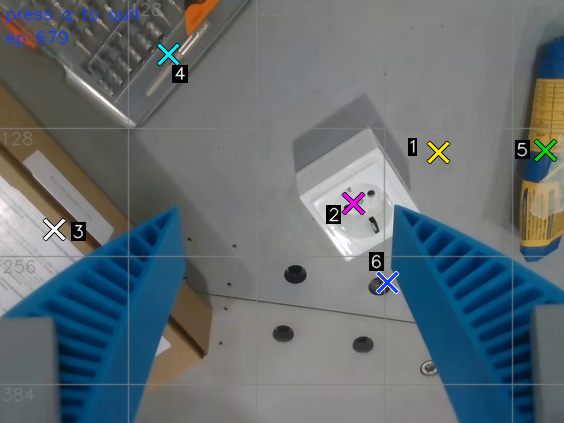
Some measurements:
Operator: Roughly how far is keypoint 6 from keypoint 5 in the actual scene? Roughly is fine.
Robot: Approximately 15 cm.
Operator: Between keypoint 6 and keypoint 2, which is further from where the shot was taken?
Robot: Keypoint 6.
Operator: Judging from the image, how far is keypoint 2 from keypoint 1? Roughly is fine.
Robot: Approximately 8 cm.
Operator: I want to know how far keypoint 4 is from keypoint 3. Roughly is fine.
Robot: Approximately 14 cm.
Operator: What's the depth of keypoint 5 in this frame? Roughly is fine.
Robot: Approximately 36 cm.
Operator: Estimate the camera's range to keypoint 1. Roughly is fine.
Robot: Approximately 39 cm.
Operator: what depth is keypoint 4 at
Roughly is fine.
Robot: Approximately 34 cm.
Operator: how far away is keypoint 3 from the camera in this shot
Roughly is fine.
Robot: Approximately 35 cm.
